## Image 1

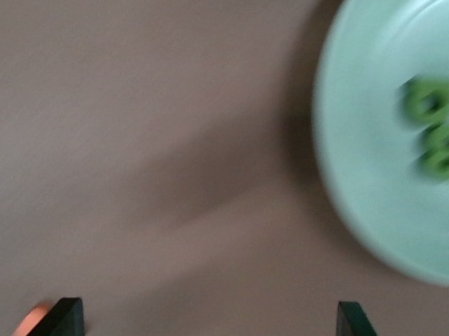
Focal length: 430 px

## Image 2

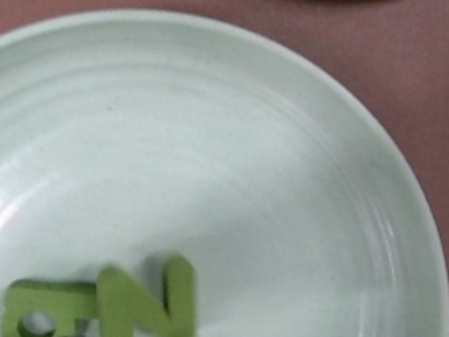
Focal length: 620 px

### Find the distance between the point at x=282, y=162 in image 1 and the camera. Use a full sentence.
The image puts the point at x=282, y=162 in image 1 at a depth of 235 millimeters.

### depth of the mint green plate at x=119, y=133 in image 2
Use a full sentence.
Relative to the camera, the mint green plate at x=119, y=133 in image 2 sits at a depth of 204 millimeters.

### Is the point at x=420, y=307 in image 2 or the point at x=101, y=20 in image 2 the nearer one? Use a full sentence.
Between the point at x=101, y=20 in image 2 and the point at x=420, y=307 in image 2, the nearer to the camera turns out to be the point at x=101, y=20 in image 2.

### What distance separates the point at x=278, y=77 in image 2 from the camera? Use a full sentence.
The point at x=278, y=77 in image 2 appears at a camera distance of 194 millimeters.

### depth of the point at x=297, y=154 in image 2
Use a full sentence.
The point at x=297, y=154 in image 2 is at a depth of 208 millimeters.

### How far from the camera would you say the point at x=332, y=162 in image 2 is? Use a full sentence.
Relative to the camera, the point at x=332, y=162 in image 2 sits at a depth of 206 millimeters.

